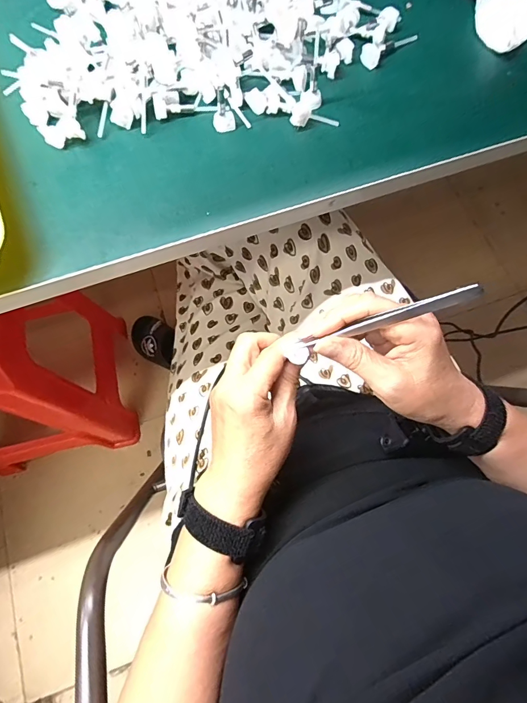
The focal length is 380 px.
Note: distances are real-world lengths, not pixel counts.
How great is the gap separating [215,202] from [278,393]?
16.7 cm

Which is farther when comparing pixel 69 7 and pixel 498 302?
pixel 498 302

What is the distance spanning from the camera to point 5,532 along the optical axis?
91.6cm

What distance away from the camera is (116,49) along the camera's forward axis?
34.7cm

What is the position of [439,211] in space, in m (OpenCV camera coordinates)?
(0.532, -0.421, 1.139)

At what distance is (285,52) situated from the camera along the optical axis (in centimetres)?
35.6

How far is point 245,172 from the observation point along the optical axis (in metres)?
0.334

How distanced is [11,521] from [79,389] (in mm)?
436

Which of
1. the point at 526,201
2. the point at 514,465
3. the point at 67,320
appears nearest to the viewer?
the point at 514,465

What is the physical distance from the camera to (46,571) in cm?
89.7

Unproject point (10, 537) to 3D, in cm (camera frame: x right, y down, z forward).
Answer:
(-60.1, 44.3, 91.3)

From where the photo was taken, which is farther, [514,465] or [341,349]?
[514,465]

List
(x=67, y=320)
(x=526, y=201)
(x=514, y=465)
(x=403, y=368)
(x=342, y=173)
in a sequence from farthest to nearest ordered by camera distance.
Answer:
(x=526, y=201) > (x=67, y=320) > (x=342, y=173) > (x=514, y=465) > (x=403, y=368)

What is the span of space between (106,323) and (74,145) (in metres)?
0.661

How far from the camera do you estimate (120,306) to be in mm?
1054

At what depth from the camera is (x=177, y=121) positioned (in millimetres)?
350

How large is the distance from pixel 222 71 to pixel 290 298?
0.753 ft

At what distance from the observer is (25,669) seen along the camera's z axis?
0.833m

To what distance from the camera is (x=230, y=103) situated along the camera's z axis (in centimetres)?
34.8

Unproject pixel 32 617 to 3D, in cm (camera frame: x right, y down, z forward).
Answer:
(-52.2, 60.3, 86.5)

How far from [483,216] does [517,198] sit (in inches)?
4.48

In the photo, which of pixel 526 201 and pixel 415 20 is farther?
pixel 526 201

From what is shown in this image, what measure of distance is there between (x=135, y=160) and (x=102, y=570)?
38.8cm
